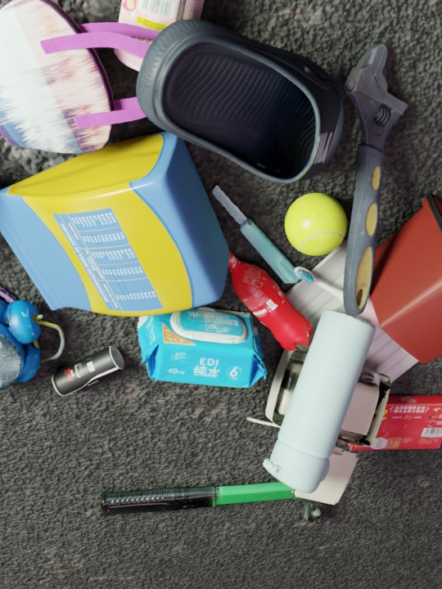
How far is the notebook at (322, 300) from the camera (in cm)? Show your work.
Edges: (317, 264), (395, 381)
Actual span ≈ 17.1 cm
Apparent span = √((395 − 317)² + (381 − 264)²) = 141 px
Focal length ≈ 750 px
Depth = focal length × actual span / apparent span = 750 × 17.1 / 141 = 91.0 cm
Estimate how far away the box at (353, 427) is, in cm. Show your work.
Edges: (364, 368), (319, 503)
Actual span ≈ 18.0 cm
Apparent span = √((364 − 319)² + (503 − 368)²) = 142 px
Depth = focal length × actual span / apparent span = 750 × 18.0 / 142 = 95.1 cm
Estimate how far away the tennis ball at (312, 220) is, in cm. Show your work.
Edges: (283, 224), (348, 224)
Actual span ≈ 6.7 cm
Apparent span = 348 − 283 = 65 px
Depth = focal length × actual span / apparent span = 750 × 6.7 / 65 = 77.3 cm
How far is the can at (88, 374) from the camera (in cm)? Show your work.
Edges: (53, 387), (122, 354)
Actual span ≈ 9.0 cm
Apparent span = √((122 − 53)² + (387 − 354)²) = 76 px
Depth = focal length × actual span / apparent span = 750 × 9.0 / 76 = 88.8 cm
